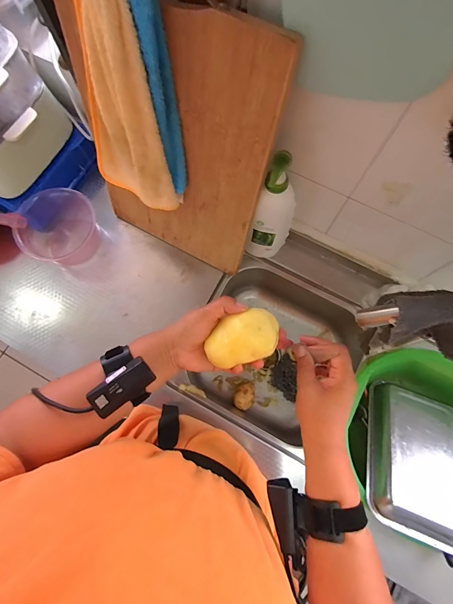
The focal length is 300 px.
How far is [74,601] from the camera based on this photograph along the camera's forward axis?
0.168 metres

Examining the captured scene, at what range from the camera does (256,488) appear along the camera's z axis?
16.49 inches

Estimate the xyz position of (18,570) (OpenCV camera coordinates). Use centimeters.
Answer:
(-11.7, 15.1, 17.0)

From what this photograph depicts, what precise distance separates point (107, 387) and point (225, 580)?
193 mm

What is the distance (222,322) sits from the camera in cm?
37.2

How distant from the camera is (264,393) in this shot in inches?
31.86

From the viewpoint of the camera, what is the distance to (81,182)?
76.2cm

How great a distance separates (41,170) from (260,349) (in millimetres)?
643

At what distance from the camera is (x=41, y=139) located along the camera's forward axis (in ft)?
2.032

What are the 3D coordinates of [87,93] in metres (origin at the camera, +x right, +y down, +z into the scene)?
(-0.209, -0.315, 0.454)

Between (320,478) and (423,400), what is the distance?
47.3cm

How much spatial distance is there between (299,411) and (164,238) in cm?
50.0

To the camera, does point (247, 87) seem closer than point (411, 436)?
Yes

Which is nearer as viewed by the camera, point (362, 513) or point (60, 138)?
point (362, 513)

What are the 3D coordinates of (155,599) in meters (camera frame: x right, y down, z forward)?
(-0.045, 0.188, 0.190)

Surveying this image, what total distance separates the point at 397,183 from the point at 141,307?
0.541m

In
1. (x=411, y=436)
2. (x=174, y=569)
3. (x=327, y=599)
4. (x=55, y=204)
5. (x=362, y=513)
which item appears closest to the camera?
(x=174, y=569)

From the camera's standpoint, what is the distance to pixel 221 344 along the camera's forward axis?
0.357m

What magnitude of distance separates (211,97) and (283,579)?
52.8 cm

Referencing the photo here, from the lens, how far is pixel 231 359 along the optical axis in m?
0.361

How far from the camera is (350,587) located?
0.946ft

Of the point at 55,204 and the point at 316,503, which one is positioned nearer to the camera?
the point at 316,503

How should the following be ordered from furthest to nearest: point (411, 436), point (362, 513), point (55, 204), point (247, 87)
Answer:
point (55, 204)
point (411, 436)
point (247, 87)
point (362, 513)
